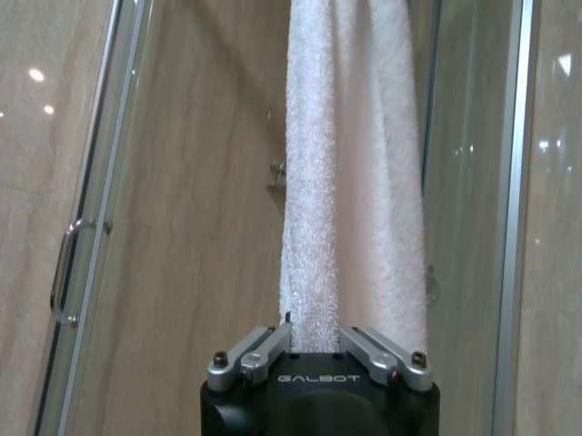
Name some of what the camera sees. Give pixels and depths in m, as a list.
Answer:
- hanging towel [350,163]: 0.217 m

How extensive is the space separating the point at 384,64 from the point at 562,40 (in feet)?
2.58

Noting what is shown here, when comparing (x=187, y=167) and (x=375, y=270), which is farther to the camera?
(x=187, y=167)

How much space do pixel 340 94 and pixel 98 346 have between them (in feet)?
3.36

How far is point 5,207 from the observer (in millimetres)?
845

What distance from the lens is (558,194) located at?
0.65 m

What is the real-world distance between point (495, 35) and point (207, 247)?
39.37 inches

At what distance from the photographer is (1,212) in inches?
33.11

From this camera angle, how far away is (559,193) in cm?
64.9

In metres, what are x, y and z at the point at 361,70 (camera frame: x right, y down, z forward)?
(0.052, -0.088, 0.229)

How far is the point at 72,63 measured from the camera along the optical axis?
3.020ft

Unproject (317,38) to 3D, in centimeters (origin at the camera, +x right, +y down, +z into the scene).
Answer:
(1.6, -9.6, 20.6)

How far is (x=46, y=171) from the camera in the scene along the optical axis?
2.921 ft

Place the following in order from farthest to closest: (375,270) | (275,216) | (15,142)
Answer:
(275,216) > (15,142) > (375,270)

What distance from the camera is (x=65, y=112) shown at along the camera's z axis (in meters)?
0.91

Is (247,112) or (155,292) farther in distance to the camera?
(247,112)

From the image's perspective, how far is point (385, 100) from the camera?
0.753ft

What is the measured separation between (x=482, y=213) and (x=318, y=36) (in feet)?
2.28
